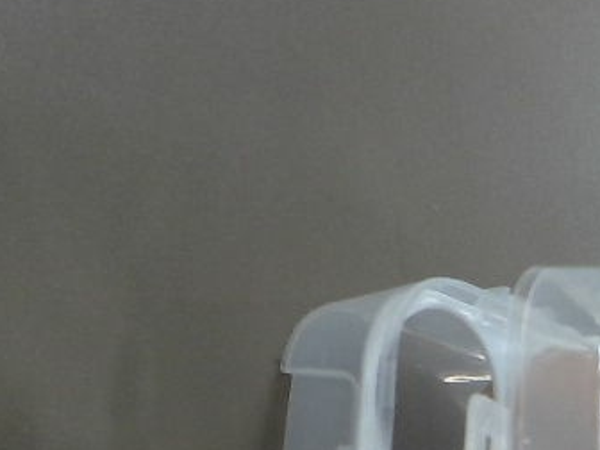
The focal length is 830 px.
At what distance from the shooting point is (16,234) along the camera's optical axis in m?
0.17

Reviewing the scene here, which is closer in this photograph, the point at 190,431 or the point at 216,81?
the point at 190,431

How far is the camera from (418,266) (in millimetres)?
246

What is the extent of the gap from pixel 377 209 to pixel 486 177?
5.5 cm

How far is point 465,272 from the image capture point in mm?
260

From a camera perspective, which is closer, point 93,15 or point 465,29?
point 93,15

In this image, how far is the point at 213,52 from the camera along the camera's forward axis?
0.21m

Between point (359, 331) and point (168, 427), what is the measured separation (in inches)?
1.88

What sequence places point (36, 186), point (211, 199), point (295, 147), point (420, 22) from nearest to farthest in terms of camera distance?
point (36, 186) < point (211, 199) < point (295, 147) < point (420, 22)

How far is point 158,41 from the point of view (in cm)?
19.7

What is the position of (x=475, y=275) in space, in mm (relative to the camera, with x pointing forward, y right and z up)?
(262, 54, -15)

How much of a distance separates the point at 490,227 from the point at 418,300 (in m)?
0.08

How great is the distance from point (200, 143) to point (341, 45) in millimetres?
63

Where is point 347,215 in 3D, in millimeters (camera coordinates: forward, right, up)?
(230, 13, 3)

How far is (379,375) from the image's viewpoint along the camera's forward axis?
0.18 metres

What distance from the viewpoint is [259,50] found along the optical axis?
21.9 centimetres

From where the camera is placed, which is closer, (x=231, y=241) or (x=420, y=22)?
(x=231, y=241)

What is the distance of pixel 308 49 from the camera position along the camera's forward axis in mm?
231

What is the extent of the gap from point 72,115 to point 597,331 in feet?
0.44

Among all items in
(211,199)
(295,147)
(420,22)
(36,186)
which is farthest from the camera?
(420,22)

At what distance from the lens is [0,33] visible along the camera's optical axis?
0.560 feet

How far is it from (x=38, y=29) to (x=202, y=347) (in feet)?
0.26

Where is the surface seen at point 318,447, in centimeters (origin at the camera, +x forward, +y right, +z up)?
(19.1, 0.4, -4.9)
